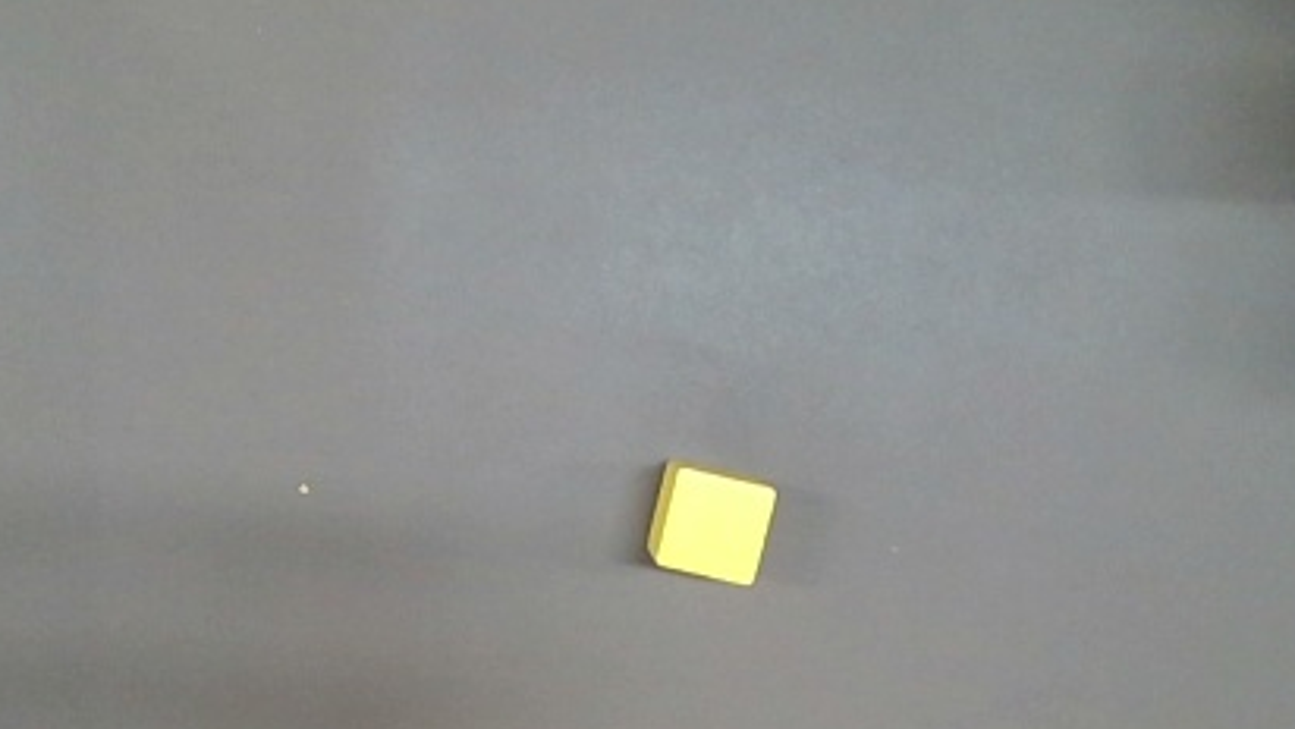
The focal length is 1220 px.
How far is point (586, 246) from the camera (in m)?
0.619
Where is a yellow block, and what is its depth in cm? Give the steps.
Location: (708, 526)
Opposite edges: (655, 510), (765, 538)
Apparent size = √((765 − 655)² + (538 − 510)²) = 114 px
Physical size ≈ 5.5 cm
Distance = focal length × physical size ÷ apparent size = 1220 × 5.5 ÷ 114 = 58.9 cm
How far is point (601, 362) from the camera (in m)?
0.628
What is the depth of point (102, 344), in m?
0.629
